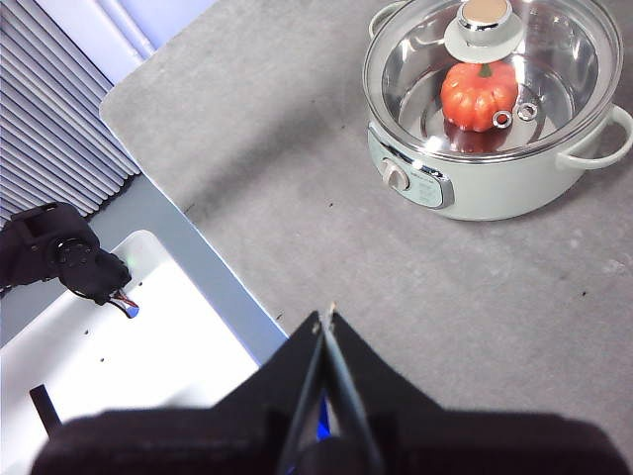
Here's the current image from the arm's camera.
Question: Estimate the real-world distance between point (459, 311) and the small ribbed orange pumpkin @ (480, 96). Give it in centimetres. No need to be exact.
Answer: Approx. 23 cm.

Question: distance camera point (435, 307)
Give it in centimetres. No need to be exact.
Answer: Approx. 49 cm.

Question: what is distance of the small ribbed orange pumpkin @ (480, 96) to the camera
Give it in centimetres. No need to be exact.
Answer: Approx. 46 cm.

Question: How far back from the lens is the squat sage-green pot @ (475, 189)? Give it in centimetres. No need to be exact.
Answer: Approx. 44 cm.

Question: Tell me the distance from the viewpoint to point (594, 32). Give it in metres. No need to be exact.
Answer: Approx. 0.43 m.

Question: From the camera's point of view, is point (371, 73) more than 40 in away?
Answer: No.

